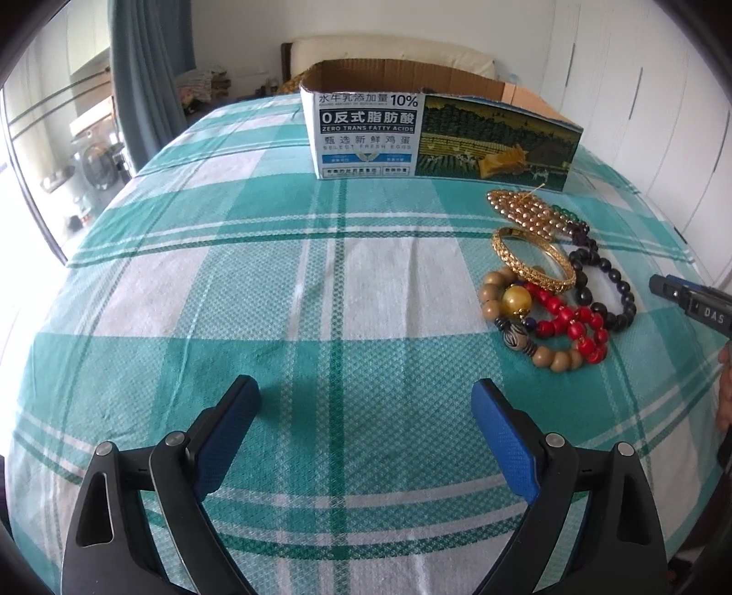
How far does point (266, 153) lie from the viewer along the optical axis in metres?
0.272

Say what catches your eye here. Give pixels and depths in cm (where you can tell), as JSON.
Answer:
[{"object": "gold bangle", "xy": [533, 259]}, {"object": "open cardboard box", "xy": [435, 133], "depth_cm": 20.0}, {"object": "gold-bead bracelet", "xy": [522, 211]}]

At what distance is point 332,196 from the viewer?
0.211m

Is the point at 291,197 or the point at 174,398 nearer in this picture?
the point at 174,398

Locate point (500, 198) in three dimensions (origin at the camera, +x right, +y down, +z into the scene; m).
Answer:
(0.119, -0.091, 0.213)

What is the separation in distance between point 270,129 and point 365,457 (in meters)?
0.408

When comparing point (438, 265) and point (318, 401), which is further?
point (438, 265)

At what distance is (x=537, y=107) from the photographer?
25.4 centimetres

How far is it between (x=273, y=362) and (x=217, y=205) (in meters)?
0.161

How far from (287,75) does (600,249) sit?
2.432m

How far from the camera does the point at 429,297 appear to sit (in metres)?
0.150

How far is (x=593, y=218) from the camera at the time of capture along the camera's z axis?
225mm

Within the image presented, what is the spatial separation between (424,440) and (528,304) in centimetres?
8.9

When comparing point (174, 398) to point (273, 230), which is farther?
point (273, 230)

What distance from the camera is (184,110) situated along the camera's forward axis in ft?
4.263

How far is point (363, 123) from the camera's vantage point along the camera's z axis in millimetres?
191

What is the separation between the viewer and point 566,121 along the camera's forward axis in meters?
0.214

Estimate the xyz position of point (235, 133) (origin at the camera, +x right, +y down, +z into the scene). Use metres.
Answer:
(-0.191, -0.254, 0.335)
